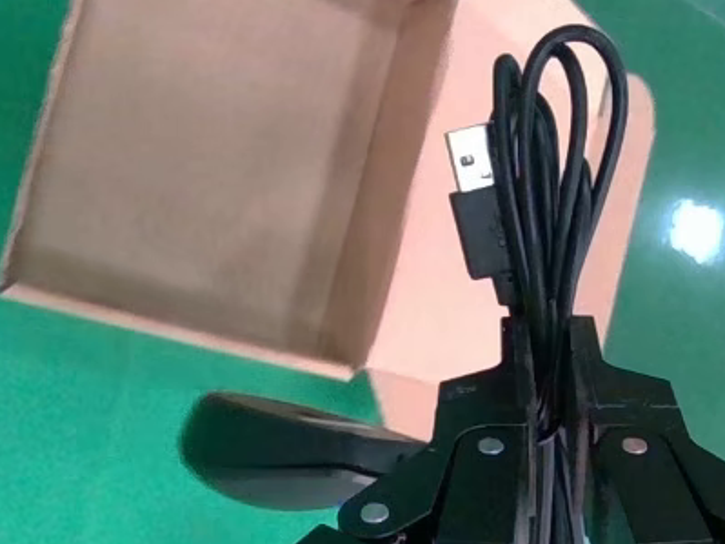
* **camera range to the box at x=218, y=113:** 45.8 cm
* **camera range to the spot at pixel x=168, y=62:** 44.8 cm
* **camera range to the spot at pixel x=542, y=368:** 14.6 cm
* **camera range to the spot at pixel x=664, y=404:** 12.0 cm
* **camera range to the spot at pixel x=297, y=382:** 47.5 cm
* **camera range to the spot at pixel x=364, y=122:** 49.3 cm
